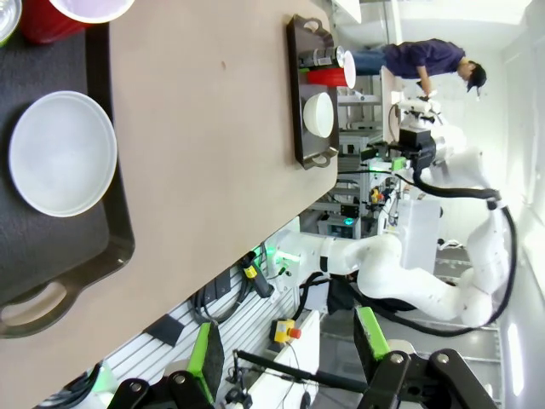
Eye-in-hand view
Q1. How far does the camera sit from the point at (290, 72)? (Unit: centimetres) Digits only.
A1. 67.5

Q2. From the viewpoint of this shot, is the point at (193, 309) under 200 centimeters away?
A2. yes

Q3. Based on this photo, what's the distance between the point at (59, 174) and the point at (443, 165)? (Unit: centimetres) Digits only.
A3. 80.2

Q4. Is the point at (503, 174) less than 200 centimeters out from the lens?
A4. no

Q5. How far away does the point at (63, 101) sit from the point where this was shot? (Unit: centimetres) Digits only.
A5. 24.7

Q6. How much distance separates the camera from the point at (404, 203)? (Unit: centimetres) Digits only.
A6. 309.3

Q7. Depth of the point at (443, 165) from the viewer? (Unit: centimetres) Digits only.
A7. 71.1

